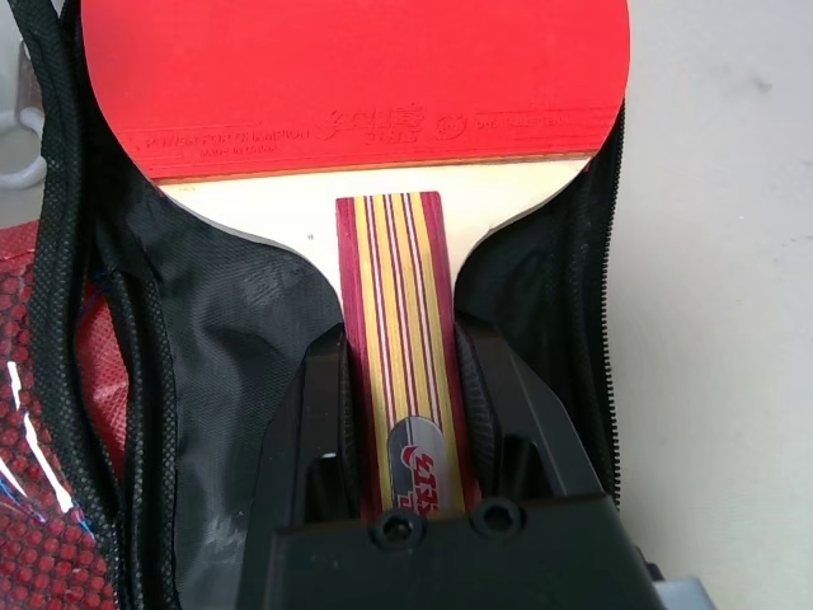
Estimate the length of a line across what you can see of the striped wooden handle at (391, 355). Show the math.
Real size ~ 2.1 cm
Opposite edges: (355, 359), (453, 349)
Apparent size = sqrt((453 - 355)**2 + (359 - 349)**2) = 99 px
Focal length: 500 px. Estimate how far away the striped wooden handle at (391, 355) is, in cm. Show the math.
Distance from the camera = focal length * real size / apparent size = 500 * 2.1 / 99 = 10.6 cm
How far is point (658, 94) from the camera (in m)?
0.146
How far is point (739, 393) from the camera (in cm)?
13.3
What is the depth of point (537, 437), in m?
0.079
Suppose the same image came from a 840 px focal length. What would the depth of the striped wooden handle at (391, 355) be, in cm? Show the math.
Distance from the camera = focal length * real size / apparent size = 840 * 2.1 / 99 = 17.8 cm
